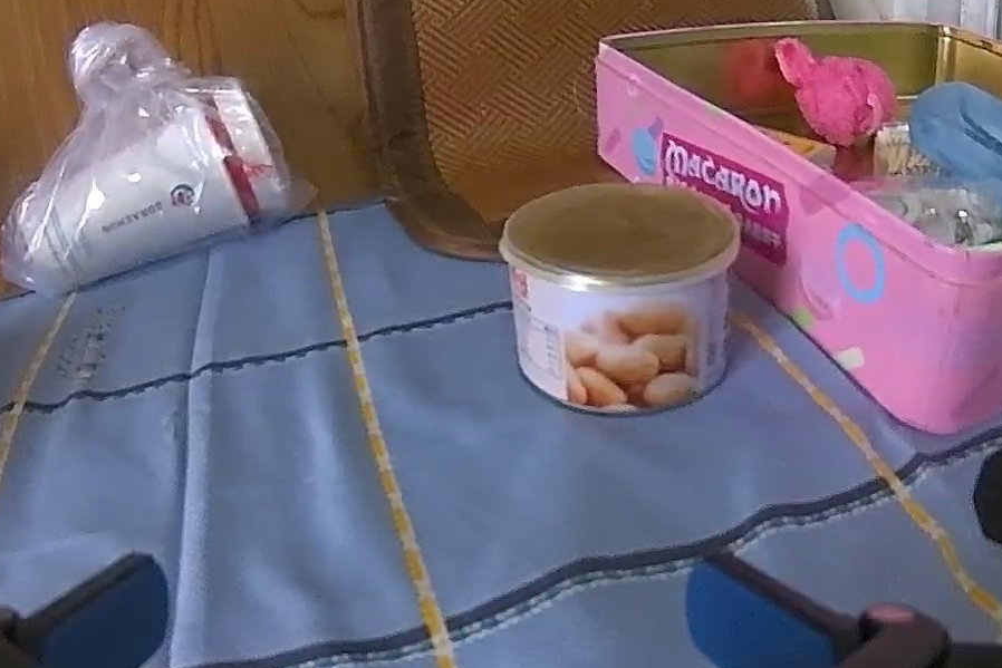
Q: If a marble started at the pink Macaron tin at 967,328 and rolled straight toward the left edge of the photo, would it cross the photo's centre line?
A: Yes.
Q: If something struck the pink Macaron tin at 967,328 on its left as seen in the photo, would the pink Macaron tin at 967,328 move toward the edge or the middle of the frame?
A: The edge.
